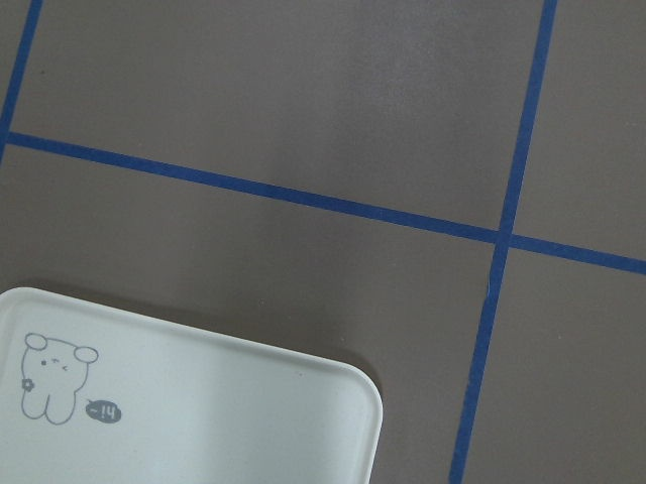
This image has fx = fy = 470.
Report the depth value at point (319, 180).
36 centimeters

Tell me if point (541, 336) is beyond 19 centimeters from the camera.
Yep

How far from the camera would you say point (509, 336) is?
35 centimeters

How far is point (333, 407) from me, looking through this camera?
34 centimeters

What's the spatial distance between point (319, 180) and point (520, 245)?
16 centimeters

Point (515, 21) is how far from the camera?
36 centimeters

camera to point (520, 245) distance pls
35 centimeters

